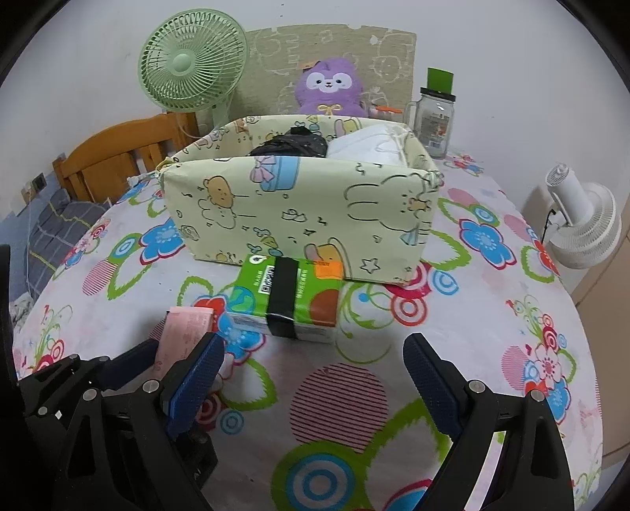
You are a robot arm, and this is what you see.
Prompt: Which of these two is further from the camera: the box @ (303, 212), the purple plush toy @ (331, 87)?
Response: I think the purple plush toy.

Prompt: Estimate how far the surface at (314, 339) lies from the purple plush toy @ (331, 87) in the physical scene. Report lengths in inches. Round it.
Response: Somewhere around 18 inches.

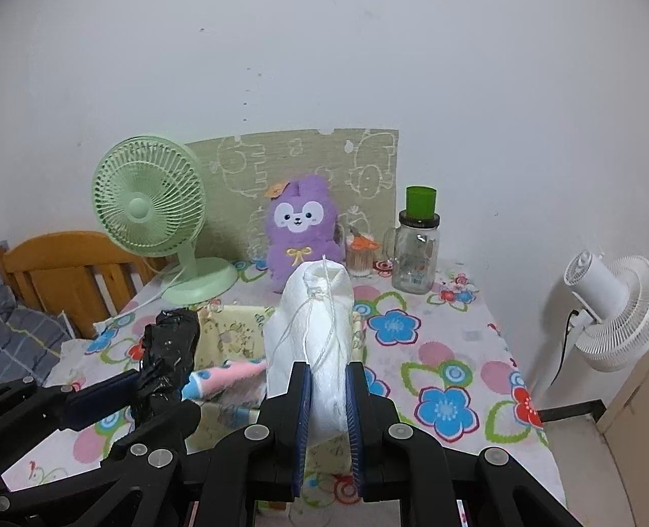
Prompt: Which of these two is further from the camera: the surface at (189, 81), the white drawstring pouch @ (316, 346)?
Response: I think the surface at (189, 81).

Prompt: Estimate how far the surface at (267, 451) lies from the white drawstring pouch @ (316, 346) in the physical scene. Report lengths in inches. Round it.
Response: Somewhere around 2 inches.

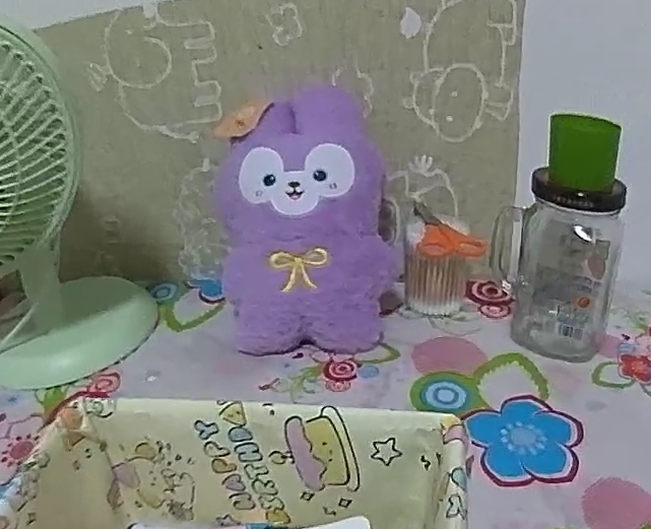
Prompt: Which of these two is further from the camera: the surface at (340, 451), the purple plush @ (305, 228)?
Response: I think the purple plush @ (305, 228).

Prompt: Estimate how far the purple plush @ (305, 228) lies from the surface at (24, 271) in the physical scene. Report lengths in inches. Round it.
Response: Somewhere around 10 inches.

